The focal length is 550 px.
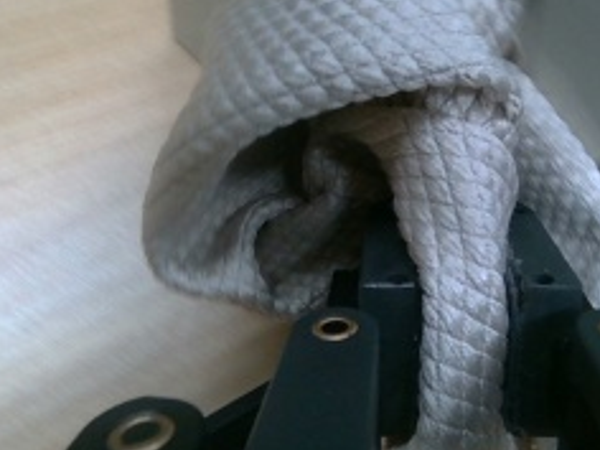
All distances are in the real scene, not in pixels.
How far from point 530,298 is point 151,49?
13.9cm

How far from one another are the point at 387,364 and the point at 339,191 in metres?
0.03

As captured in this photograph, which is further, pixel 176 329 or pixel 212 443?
pixel 176 329

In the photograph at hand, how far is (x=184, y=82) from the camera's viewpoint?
169mm

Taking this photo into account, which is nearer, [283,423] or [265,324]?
[283,423]

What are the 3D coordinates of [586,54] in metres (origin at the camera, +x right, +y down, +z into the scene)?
(0.058, -0.035, 0.105)

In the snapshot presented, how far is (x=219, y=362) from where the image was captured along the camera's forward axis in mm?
139

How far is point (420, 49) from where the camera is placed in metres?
0.07

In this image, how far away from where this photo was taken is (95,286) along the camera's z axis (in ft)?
0.47

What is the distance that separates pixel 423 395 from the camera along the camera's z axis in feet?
0.26

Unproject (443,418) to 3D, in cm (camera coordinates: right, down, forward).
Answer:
(2.1, 2.8, 7.7)

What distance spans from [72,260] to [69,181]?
21 millimetres

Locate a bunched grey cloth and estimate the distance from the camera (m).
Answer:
(362,123), 0.084 m

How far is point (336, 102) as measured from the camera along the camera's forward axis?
0.07 meters

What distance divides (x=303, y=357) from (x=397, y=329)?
1.7 centimetres

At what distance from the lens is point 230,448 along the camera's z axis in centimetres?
7.0

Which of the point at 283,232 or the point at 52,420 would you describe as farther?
the point at 52,420

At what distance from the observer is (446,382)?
77 mm
